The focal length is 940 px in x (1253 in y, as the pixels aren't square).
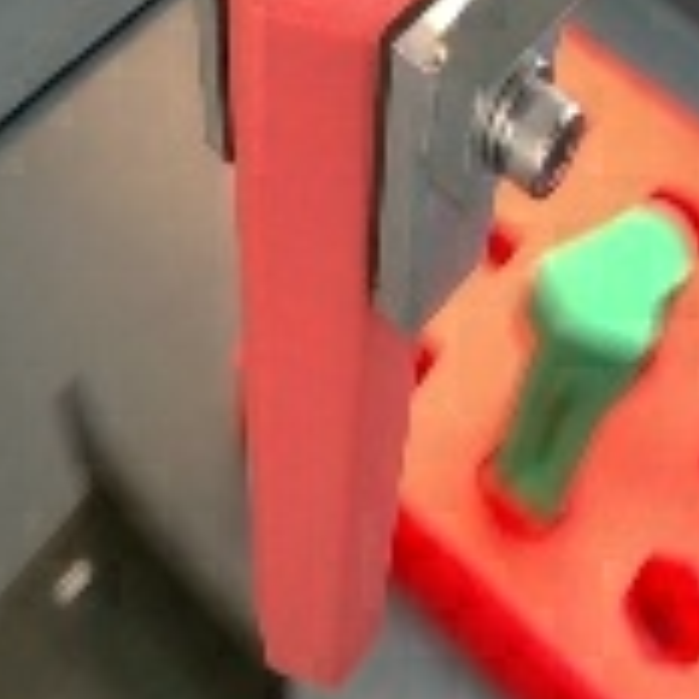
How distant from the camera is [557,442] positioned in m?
0.353

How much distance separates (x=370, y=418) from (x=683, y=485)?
0.269 m

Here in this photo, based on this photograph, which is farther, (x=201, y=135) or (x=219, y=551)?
(x=201, y=135)

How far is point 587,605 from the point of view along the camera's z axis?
14.59 inches

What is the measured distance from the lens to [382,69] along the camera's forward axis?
11.9 cm

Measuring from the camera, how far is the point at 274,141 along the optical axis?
0.129 m

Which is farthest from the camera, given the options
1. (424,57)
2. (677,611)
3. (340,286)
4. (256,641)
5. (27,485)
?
(27,485)

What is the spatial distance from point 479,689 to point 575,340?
0.150 metres

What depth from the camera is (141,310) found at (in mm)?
468

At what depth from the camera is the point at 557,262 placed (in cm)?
30.9

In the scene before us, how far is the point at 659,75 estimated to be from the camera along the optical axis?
0.569 metres

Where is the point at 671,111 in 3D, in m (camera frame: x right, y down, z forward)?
(0.162, -0.090, 0.485)

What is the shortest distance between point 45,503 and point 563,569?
22.7 cm

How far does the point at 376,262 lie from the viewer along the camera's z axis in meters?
0.140

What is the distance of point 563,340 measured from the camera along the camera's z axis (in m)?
0.306

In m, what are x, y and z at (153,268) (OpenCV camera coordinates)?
(-0.101, -0.031, 0.480)

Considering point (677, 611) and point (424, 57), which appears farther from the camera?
point (677, 611)

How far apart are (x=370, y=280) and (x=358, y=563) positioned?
69 mm

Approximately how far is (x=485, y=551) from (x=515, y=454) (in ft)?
0.104

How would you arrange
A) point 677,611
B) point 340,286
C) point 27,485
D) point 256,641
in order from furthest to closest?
1. point 27,485
2. point 677,611
3. point 256,641
4. point 340,286

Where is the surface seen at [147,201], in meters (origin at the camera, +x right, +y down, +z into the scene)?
(-0.108, -0.059, 0.497)

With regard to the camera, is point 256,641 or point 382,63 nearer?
point 382,63

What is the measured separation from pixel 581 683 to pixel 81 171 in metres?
0.320
